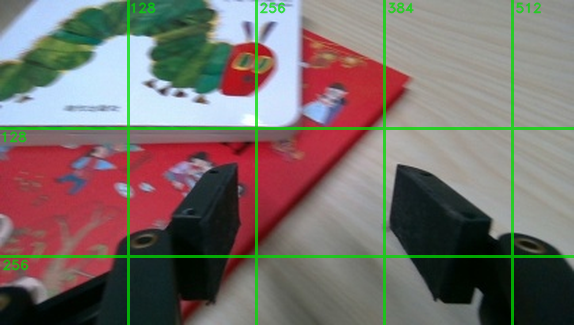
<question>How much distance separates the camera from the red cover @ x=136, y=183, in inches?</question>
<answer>5.0</answer>
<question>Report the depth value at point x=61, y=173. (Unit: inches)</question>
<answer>5.3</answer>
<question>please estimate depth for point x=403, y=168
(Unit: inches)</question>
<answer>3.5</answer>
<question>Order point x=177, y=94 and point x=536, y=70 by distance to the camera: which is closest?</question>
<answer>point x=177, y=94</answer>
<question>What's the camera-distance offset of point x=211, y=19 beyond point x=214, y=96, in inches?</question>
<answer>1.4</answer>
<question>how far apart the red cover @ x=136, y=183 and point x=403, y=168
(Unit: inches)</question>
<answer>4.3</answer>
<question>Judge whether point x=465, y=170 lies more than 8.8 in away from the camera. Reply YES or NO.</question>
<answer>NO.</answer>
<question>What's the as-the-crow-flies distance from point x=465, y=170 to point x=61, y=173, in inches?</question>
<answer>7.3</answer>
